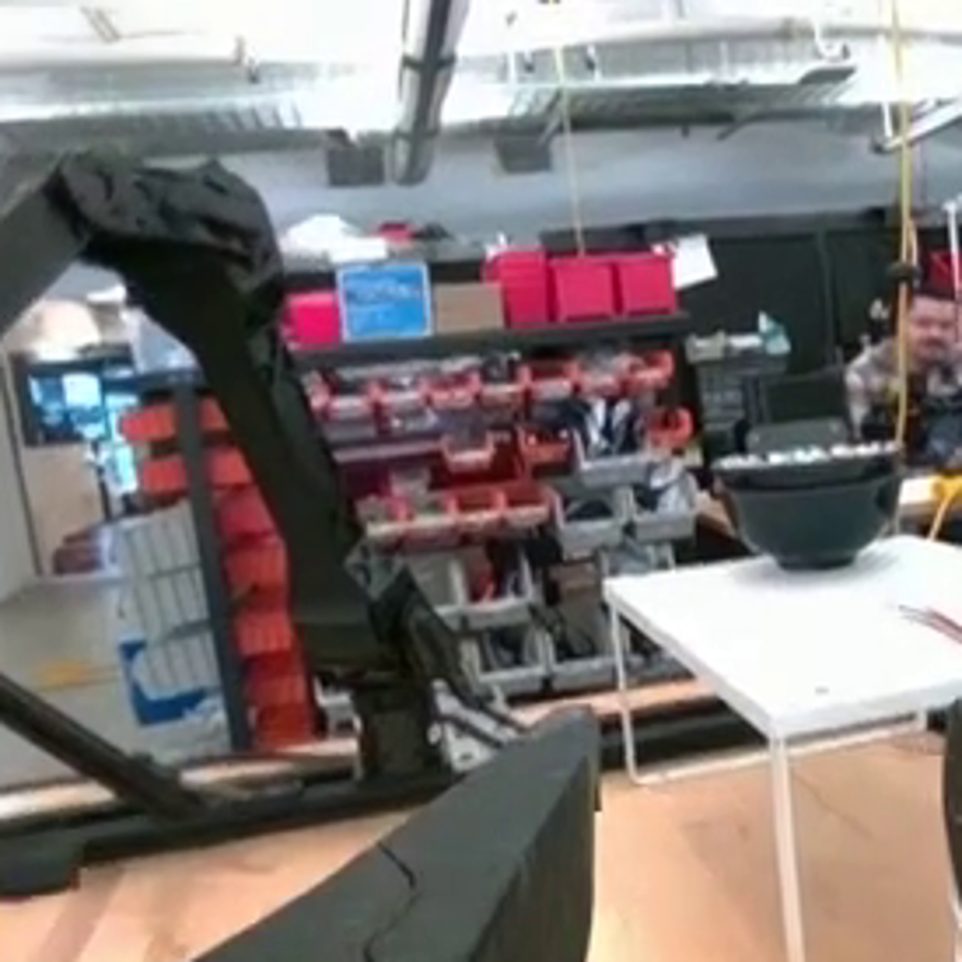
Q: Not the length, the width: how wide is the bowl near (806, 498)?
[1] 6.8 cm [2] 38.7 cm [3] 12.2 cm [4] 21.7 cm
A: [1]
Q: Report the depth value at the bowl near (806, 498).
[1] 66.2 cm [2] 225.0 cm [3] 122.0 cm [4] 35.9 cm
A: [1]
